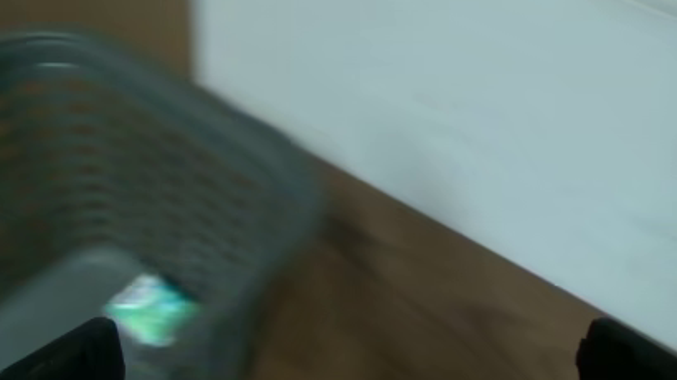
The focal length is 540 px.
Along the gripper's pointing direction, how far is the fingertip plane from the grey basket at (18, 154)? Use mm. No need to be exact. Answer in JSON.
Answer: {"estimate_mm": 333}
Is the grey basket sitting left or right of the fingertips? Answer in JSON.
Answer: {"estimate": "left"}
